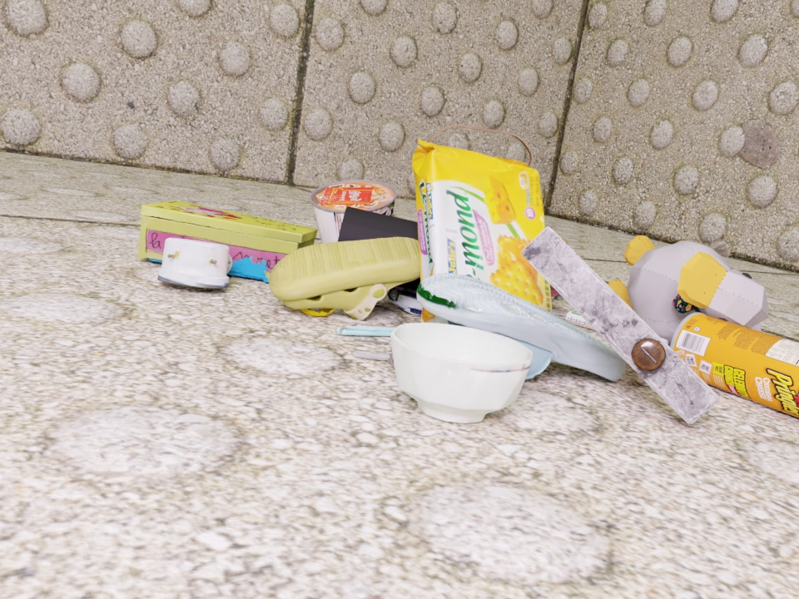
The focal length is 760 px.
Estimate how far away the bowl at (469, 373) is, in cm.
62.1
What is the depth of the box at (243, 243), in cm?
106.6
